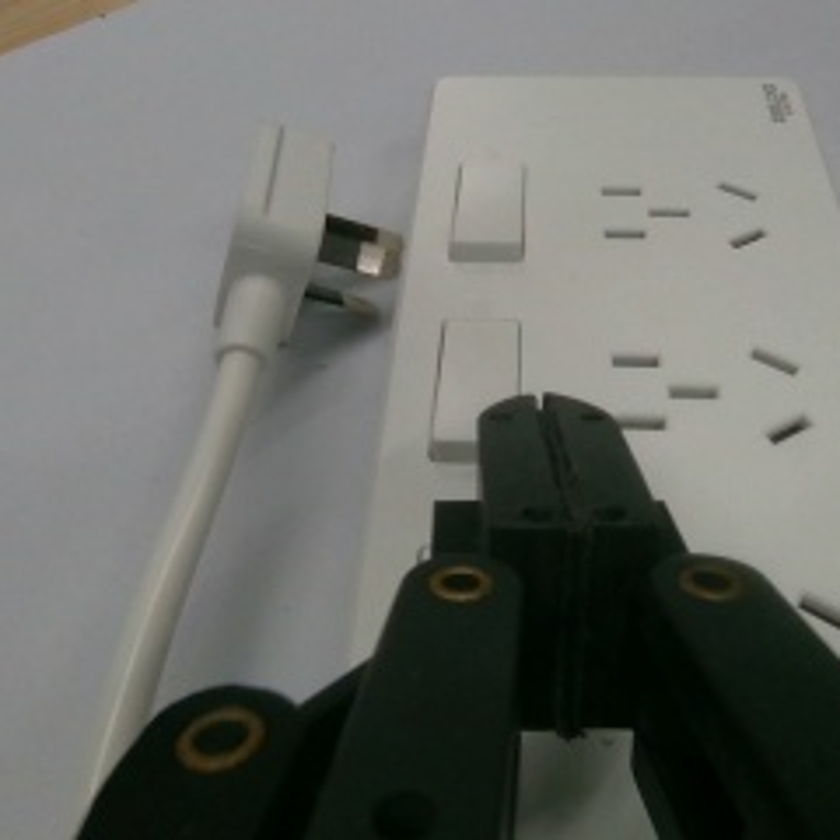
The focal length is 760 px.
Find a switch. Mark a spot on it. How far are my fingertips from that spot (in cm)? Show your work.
Where the fingertips would meet: pixel (523, 470), depth ≈ 11.4 cm
Switch: pixel (488, 239), depth ≈ 14.3 cm
Forward = object depth - fingertip depth = 14.3 - 11.4 = 2.9 cm
Right of the fingertips ≈ -0.4 cm
Down from the fingertips ≈ -4.2 cm
Total distance = √(forward² + right² + down²) = √(2.9² + (-0.4)² + (-4.2)²) = 5.1 cm
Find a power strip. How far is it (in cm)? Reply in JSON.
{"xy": [635, 274], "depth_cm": 14.1}
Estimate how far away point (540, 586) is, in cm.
7.6
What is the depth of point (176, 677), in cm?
12.7
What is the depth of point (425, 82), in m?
0.223
